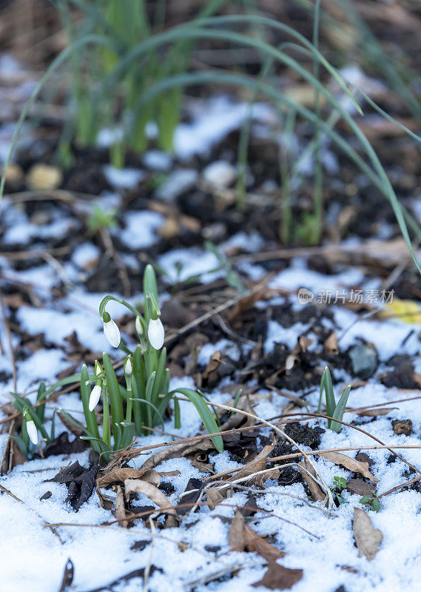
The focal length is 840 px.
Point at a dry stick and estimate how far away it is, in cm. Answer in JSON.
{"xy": [172, 508], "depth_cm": 50.9}
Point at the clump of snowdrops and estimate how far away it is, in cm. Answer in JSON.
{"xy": [115, 395], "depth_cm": 53.2}
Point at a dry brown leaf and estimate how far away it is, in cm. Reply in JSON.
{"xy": [177, 452], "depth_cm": 55.6}
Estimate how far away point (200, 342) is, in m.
0.647
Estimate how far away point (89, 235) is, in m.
0.792
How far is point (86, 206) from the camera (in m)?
0.824
